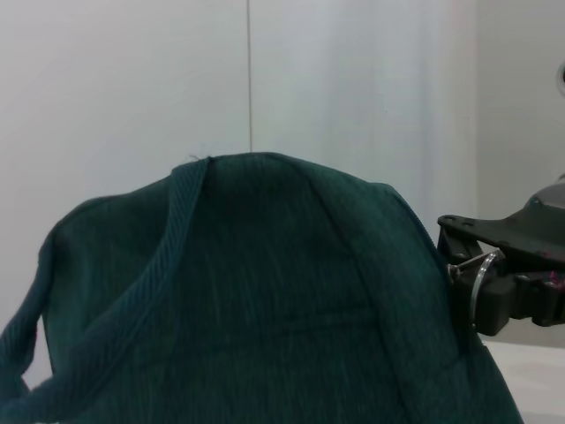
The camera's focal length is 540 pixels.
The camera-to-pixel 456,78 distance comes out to 1.36 metres.
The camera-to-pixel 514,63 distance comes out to 1.48 metres.
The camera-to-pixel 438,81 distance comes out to 1.23 metres.
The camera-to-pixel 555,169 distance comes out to 1.43 metres.
